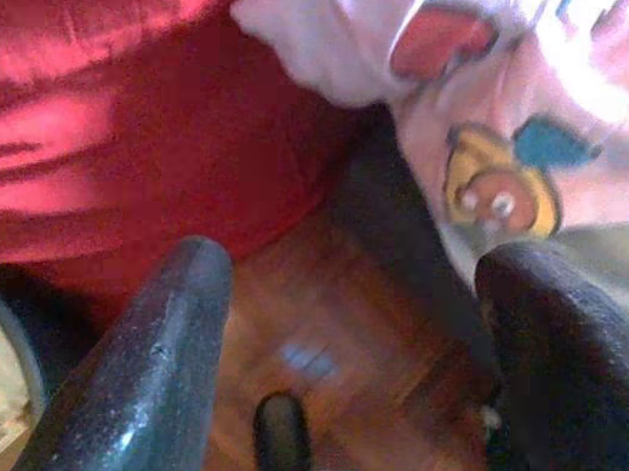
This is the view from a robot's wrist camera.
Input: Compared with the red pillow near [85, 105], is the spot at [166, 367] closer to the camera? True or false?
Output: True
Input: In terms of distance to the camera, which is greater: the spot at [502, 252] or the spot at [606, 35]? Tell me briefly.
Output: The more distant is the spot at [606, 35].
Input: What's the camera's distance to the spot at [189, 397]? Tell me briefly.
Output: Around 69 mm.
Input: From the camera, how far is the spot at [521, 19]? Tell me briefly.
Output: Its depth is about 250 mm.
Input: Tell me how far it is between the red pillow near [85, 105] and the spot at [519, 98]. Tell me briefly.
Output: The distance is about 228 mm.
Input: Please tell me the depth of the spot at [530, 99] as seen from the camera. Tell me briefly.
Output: The depth is 261 mm.
